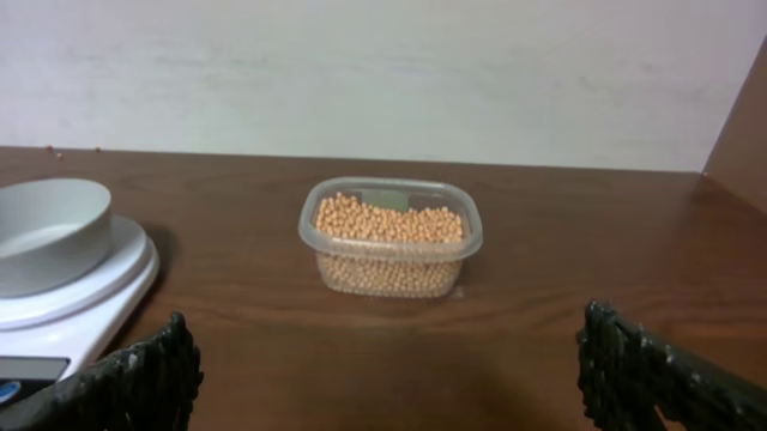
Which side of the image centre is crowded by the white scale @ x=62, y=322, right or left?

left

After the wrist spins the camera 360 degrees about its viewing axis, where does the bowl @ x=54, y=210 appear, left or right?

left

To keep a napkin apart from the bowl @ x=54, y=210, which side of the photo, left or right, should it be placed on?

right

